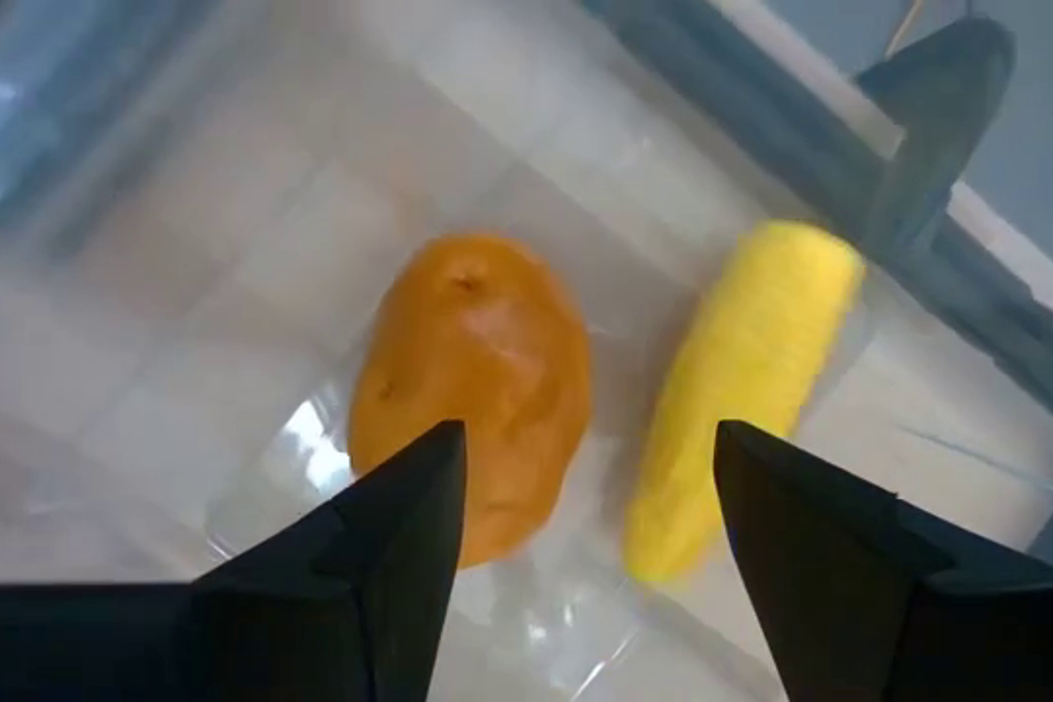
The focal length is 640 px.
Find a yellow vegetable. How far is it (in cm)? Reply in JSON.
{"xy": [755, 348], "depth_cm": 18.4}
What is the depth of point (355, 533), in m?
0.068
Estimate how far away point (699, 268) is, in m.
0.221
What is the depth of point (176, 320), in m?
0.202
